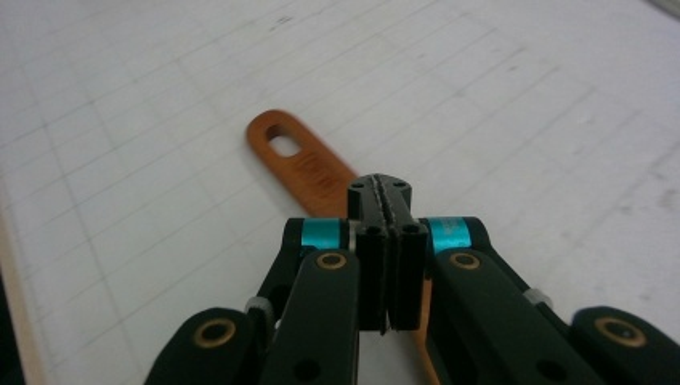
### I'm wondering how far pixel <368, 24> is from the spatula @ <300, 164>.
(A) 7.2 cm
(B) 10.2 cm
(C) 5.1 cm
(B)

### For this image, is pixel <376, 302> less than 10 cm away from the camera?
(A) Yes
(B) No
(A)

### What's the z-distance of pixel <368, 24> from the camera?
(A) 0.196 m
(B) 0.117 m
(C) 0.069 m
(A)

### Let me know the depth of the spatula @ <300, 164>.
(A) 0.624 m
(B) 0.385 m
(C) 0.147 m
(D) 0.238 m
(C)

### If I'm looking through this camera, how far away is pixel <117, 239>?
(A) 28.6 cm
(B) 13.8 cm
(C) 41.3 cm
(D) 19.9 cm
(B)

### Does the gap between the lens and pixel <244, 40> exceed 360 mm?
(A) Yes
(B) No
(B)

